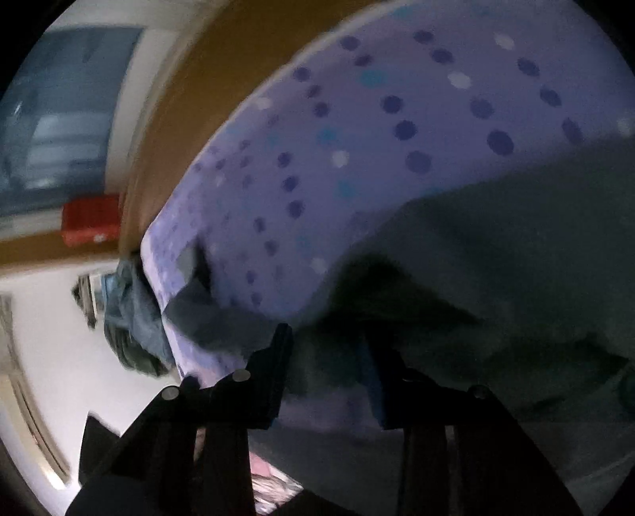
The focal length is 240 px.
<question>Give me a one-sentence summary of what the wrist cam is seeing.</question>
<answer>A black two-fingered gripper is over a dark grey cloth lying on a purple polka-dot surface, with a window, a red object and some hanging fabric in the background.</answer>
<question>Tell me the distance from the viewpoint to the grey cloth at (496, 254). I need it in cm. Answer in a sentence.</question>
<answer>I'd say 8.1 centimeters.</answer>
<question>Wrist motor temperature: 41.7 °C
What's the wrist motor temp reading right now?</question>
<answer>The wrist motor is reading 41.7 °C.</answer>
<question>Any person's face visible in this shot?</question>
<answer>No, no face in view.</answer>
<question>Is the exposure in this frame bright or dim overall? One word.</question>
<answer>Dim</answer>
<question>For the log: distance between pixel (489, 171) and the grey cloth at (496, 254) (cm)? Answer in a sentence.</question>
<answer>That's roughly 3.5 centimeters.</answer>
